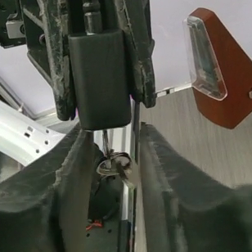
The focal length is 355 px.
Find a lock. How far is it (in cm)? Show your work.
Pixel: (99, 79)
Edges: (94, 34), (106, 129)
Apparent size = sqrt((106 - 94)^2 + (129 - 34)^2) = 96 px
True size ≈ 3.2 cm
Distance from the camera = focal length * true size / apparent size = 355 * 3.2 / 96 = 11.8 cm
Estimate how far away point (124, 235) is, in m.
0.56
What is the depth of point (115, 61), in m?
0.12
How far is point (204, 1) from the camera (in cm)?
68.6
